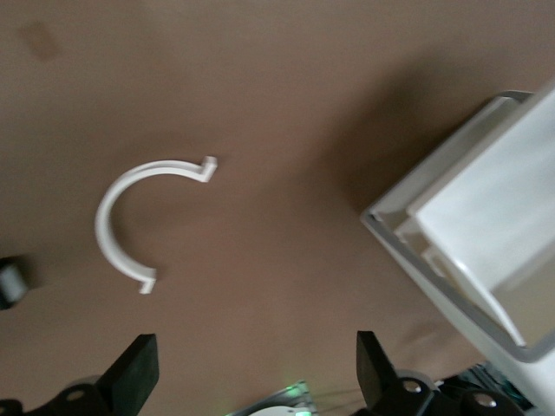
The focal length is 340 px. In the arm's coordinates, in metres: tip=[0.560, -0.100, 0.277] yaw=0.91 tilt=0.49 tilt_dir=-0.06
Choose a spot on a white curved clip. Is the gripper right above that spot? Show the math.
White curved clip: at (199, 172)
Where the gripper would land: (203, 161)
Gap right in the picture ≈ -0.006 m
Gap up in the picture ≈ -0.011 m
Picture right, in the arm's axes = (cos(yaw), sin(yaw)) = (cos(0.91), sin(0.91)) = (0.614, 0.790)
Picture up, in the arm's axes = (-sin(yaw), cos(yaw)) = (-0.790, 0.614)
Move = gap right × picture right + gap up × picture up = -0.006 × (0.614, 0.790) + (-0.011) × (-0.790, 0.614) = (0.005, -0.011) m
New position = tip + move = (0.560, -0.100) + (0.005, -0.011) = (0.565, -0.111) m
Length of the move = √(0.005² + (-0.011)²) = 0.012 m
Lined up (within 0.02 m)? 0.012 < 0.02, so yes
